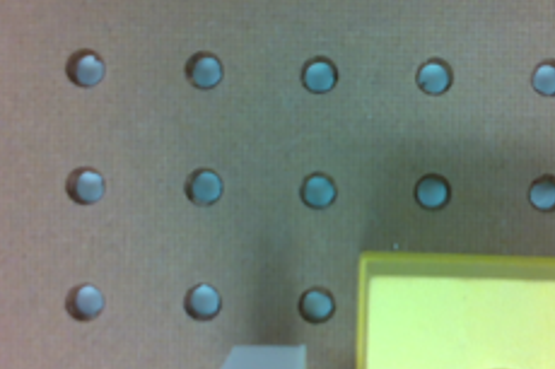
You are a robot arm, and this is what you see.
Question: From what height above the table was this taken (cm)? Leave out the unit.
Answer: 16.3

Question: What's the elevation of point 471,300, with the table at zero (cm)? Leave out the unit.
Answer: 3.0

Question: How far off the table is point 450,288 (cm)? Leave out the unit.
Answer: 3.0

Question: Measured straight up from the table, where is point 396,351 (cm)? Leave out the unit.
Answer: 3.1

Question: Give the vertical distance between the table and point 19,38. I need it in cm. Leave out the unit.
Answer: 0.0

